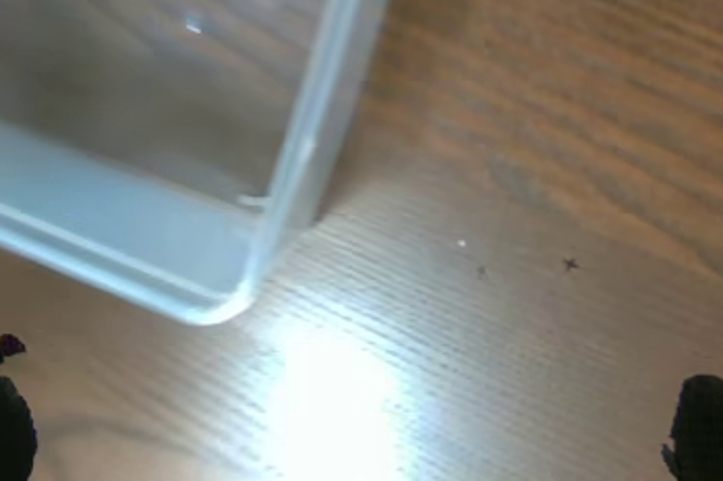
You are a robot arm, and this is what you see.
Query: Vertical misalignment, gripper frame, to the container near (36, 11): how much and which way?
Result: Up by 1.1 cm
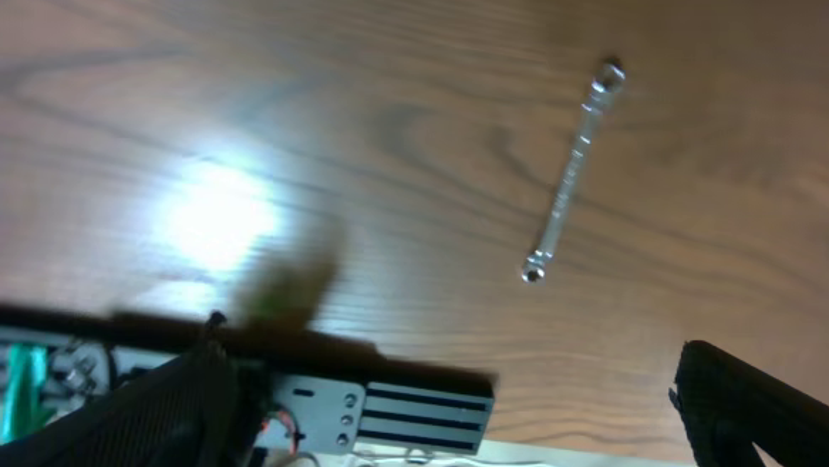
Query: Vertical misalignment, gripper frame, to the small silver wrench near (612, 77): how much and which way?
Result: Up by 2.3 cm
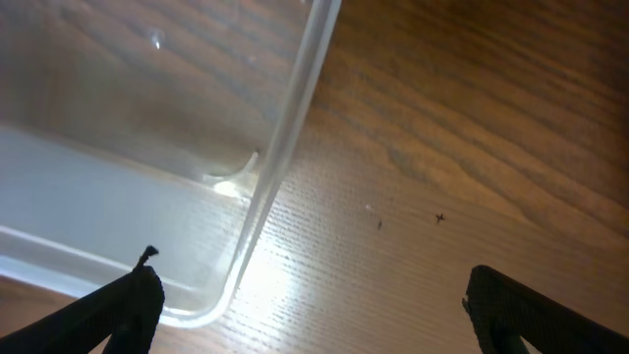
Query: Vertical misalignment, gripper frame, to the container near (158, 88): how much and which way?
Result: Up by 3.9 cm
